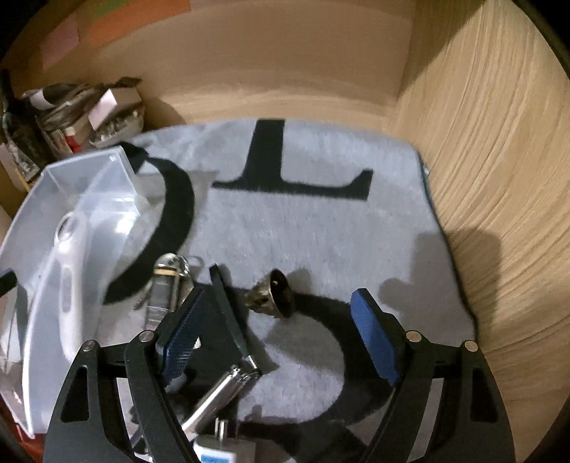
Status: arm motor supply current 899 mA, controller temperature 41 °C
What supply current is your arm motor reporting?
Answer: 899 mA
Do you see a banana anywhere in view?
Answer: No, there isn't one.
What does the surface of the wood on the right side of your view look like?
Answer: It is light brown with wavy grain lines.
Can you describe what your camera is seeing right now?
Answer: My black gripper fingers are over a grey surface with black markings, where a small shiny metallic object sits near some slim tools, with a pale plastic bin on the left and wood around the edges.
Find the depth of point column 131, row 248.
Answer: 17.8 centimeters
